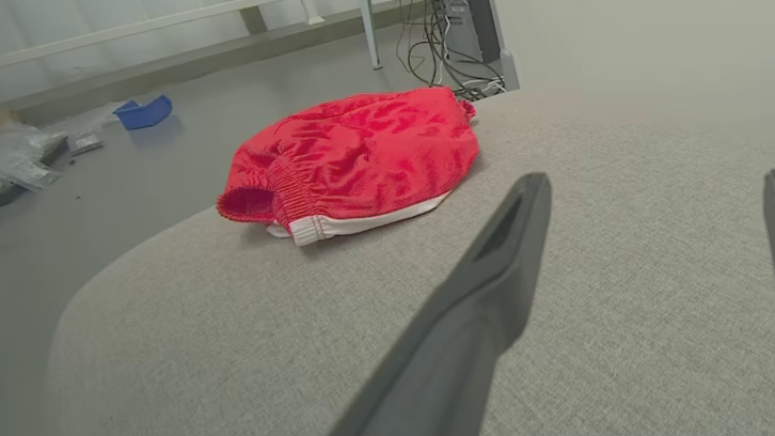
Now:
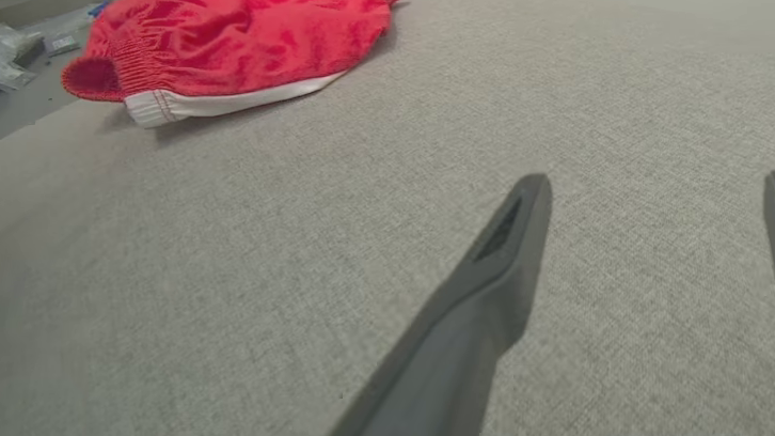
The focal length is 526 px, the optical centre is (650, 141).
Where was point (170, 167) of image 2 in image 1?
[328, 278]
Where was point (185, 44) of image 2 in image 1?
[332, 176]
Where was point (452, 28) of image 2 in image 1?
[525, 146]
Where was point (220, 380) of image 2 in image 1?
out of view
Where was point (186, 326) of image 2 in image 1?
hidden
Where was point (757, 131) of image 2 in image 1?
out of view
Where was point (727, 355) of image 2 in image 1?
out of view
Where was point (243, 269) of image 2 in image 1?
hidden
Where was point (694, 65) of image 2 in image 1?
[735, 176]
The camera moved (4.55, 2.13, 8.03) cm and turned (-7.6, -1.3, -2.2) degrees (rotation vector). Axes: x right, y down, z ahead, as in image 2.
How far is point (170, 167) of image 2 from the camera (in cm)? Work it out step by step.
Match in image 1: (328, 278)
Lens distortion: too large to triangulate
Estimated depth ~ 25.8 cm
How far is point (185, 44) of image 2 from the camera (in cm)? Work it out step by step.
Match in image 1: (332, 176)
Lens distortion: too large to triangulate
Estimated depth ~ 28.3 cm
